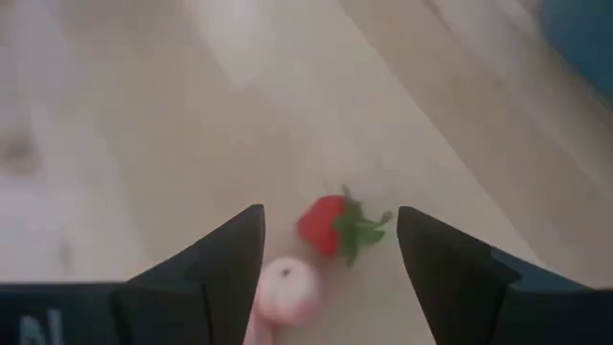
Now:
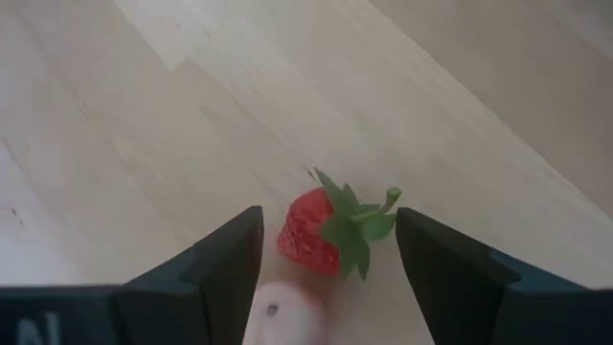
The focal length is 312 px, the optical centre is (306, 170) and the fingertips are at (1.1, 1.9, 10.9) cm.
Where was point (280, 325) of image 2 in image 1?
[289, 286]
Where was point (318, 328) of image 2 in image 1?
[316, 291]
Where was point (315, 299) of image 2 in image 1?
[318, 271]
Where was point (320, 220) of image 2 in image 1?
[331, 216]
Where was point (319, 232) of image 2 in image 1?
[329, 224]
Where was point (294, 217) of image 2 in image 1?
[313, 210]
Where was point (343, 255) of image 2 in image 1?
[342, 246]
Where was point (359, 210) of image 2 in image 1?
[361, 219]
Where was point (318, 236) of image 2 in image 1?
[329, 226]
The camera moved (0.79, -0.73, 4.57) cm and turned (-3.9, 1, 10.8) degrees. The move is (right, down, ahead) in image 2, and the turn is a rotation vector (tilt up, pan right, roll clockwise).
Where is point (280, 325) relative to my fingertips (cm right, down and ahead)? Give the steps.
Match in image 1: (289, 286)
Lens distortion: small
Corrected for the turn = (289, 286) rotated by (3.9, -1, -10.8) degrees = (304, 264)
Shift in y = 264 - 325 = -61 px
Pixels from centre = 264 - 170 = 94 px
Depth = (focal length × move down - pixels from centre × move ahead) / shift = (312 × (-0.73) - 94 × 4.57) / (-61) = (-227.76 - 429.58) / (-61) = -657.34 / (-61) = 10.8 cm
Right of the camera = (x - centre x) × depth / focal length = (280 - 306) × 10.8 / 312 = -0.9 cm
Down from the camera = (y - centre y) × depth / focal length = (325 - 170) × 10.8 / 312 = 5.4 cm
Offset = (right, down, depth) - fingertips = (-0.9, 5.4, 10.8) - (1.1, 1.9, 10.9) = (-2.0, 3.5, -0.1) cm
Between the fingers? no
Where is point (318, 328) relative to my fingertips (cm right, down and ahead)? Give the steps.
Match in image 1: (316, 291)
Lens distortion: small
Corrected for the turn = (316, 291) rotated by (3.9, -1, -10.8) degrees = (330, 264)
Shift in y = 264 - 328 = -64 px
Pixels from centre = 264 - 170 = 94 px
Depth = (focal length × move down - pixels from centre × move ahead) / shift = (312 × (-0.73) - 94 × 4.57) / (-64) = (-227.76 - 429.58) / (-64) = -657.34 / (-64) = 10.3 cm
Right of the camera = (x - centre x) × depth / focal length = (318 - 306) × 10.3 / 312 = 0.4 cm
Down from the camera = (y - centre y) × depth / focal length = (328 - 170) × 10.3 / 312 = 5.2 cm
Offset = (right, down, depth) - fingertips = (0.4, 5.2, 10.3) - (1.1, 1.9, 10.9) = (-0.7, 3.3, -0.6) cm
Between the fingers? no
